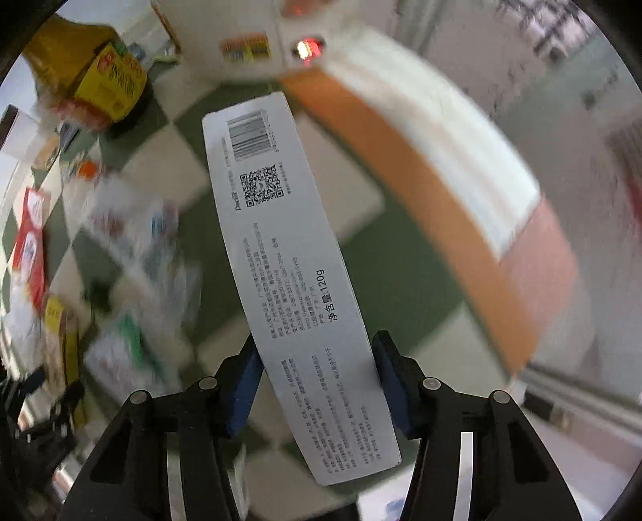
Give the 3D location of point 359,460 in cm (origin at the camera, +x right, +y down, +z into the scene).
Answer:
(1.8, 8.9, 9.0)

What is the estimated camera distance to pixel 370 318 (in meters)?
0.133

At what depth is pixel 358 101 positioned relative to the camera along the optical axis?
13.7 cm

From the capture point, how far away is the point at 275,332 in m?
0.093

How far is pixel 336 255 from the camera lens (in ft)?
0.310

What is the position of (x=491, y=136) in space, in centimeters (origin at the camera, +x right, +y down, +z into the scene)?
(13.5, -10.8, 13.7)

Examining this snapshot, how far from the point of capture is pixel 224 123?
0.310 ft

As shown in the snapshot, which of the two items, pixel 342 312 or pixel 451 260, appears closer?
pixel 342 312

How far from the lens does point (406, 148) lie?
13.7cm

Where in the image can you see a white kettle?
(249, 31)

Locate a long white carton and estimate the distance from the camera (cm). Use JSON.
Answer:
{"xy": [280, 249], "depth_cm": 9.3}

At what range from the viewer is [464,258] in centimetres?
13.6

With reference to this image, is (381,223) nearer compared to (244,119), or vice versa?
(244,119)

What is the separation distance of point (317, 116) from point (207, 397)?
0.160 metres

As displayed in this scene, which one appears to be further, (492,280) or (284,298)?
(492,280)

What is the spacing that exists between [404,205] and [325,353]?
96 millimetres

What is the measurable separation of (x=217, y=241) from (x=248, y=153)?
5.5 centimetres

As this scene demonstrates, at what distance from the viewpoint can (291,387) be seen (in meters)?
0.094

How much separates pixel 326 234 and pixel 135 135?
0.172m
